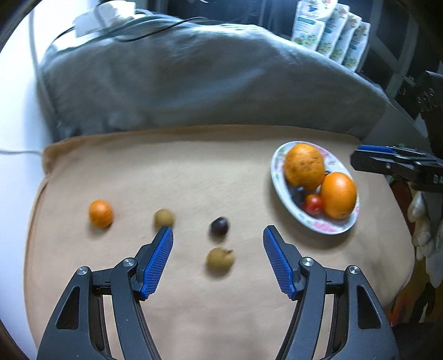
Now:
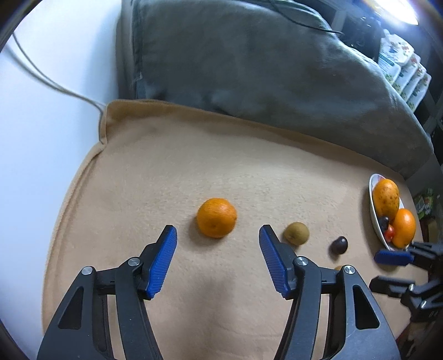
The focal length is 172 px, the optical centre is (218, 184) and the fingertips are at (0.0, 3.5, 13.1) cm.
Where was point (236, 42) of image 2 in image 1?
[106, 75]
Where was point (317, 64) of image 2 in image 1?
[168, 63]
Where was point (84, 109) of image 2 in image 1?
[27, 159]
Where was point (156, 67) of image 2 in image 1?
[67, 112]
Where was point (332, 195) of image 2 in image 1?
[221, 177]
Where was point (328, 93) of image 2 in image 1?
[195, 81]
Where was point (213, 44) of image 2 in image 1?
[94, 82]
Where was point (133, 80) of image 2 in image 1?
[56, 126]
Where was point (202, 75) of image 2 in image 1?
[97, 108]
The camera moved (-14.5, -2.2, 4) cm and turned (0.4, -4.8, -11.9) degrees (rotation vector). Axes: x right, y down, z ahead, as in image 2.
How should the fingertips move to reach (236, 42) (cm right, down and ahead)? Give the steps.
Match in image 1: (106, 75)
Lens distortion: too large to triangulate
Depth ≈ 15.9 cm
Right of the camera ≈ 2.3 cm
Down from the camera ≈ -17.8 cm
From the fingertips = (right, down, depth) − fingertips = (2.3, -17.8, 15.9) − (0.0, 3.5, 13.1) = (2.3, -21.3, 2.8) cm
Between the fingers? no
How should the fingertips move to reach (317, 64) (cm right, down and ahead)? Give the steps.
Match in image 1: (168, 63)
Lens distortion: too large to triangulate
Depth ≈ 15.4 cm
Right of the camera ≈ 12.9 cm
Down from the camera ≈ -15.6 cm
From the fingertips = (right, down, depth) − fingertips = (12.9, -15.6, 15.4) − (0.0, 3.5, 13.1) = (12.9, -19.1, 2.3) cm
Between the fingers? no
